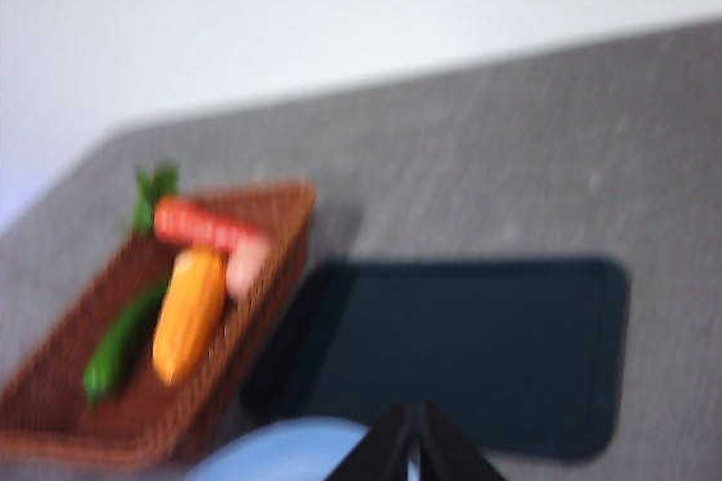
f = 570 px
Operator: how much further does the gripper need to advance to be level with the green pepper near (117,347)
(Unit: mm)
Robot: approximately 323 mm
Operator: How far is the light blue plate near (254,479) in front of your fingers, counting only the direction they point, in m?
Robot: approximately 0.197 m
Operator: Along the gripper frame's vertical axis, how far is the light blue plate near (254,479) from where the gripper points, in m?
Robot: 0.184 m down
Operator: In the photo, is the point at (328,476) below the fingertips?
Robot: yes
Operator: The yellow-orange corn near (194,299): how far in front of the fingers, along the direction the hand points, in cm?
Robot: approximately 32.7 cm
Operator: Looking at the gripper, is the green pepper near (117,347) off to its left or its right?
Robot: left
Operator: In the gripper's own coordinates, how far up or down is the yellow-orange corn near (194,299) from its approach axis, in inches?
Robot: 4.4 in down
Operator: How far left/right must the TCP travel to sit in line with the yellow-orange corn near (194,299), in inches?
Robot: 6.9 in left
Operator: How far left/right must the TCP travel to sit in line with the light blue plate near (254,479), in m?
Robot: 0.101 m left
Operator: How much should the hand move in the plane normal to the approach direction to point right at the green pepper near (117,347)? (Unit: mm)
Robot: 243 mm left, then 155 mm down
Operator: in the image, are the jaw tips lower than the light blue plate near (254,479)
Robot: no
